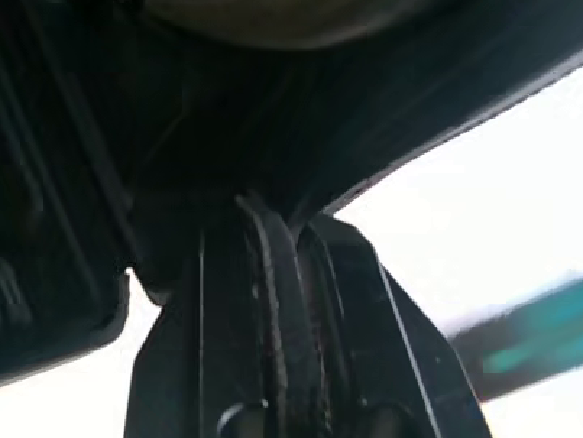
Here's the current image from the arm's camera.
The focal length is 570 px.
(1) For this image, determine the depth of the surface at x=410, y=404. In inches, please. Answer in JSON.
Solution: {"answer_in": 2.3}
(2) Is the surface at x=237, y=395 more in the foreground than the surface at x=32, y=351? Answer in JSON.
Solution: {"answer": true}
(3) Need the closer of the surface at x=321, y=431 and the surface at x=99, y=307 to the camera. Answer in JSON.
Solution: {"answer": "surface at x=321, y=431"}
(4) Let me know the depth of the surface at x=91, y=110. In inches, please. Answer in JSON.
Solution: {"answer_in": 4.2}
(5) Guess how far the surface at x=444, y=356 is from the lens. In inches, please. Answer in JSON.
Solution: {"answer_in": 2.5}
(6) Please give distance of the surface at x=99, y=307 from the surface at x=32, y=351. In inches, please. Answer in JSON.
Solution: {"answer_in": 0.6}
